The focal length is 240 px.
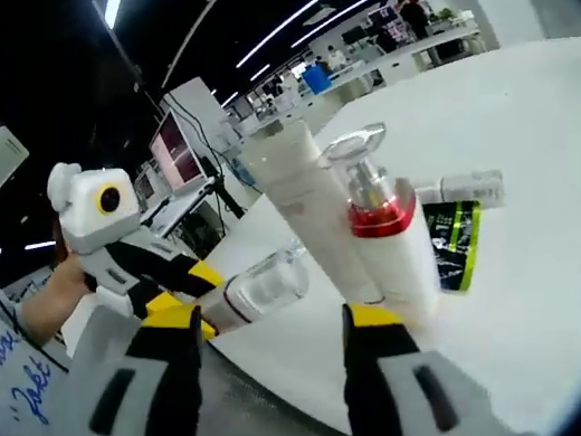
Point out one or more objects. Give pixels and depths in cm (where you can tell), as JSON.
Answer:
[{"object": "table", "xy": [543, 158]}, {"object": "slim bottle", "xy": [258, 290], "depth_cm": 12.3}, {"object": "red-collared pump bottle", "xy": [387, 242], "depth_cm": 11.7}, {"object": "tall white tube", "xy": [303, 202], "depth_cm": 14.5}, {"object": "dark sachets", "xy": [451, 242], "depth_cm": 20.2}]

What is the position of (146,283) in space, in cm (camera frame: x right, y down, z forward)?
(-10.3, 5.0, 14.4)

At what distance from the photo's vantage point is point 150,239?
7.64 inches

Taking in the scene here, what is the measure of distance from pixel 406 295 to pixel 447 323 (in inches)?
2.47

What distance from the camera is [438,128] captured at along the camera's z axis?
38.2cm

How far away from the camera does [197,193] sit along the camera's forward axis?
2.035 feet

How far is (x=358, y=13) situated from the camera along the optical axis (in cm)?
327.7

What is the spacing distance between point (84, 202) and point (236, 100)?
233.17 inches

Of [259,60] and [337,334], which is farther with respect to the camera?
[259,60]

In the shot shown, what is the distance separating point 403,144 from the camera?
42.2 cm

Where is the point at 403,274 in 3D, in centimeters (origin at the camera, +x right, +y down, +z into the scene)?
(7.0, 3.5, 13.0)

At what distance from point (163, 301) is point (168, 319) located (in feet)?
0.192

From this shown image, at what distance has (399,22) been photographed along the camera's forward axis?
2.673 metres

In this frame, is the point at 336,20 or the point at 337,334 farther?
the point at 336,20

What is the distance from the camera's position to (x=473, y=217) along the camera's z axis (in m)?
0.202

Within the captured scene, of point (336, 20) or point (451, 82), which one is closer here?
point (451, 82)

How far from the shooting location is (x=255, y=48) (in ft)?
13.519

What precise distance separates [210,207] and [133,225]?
1.977 metres
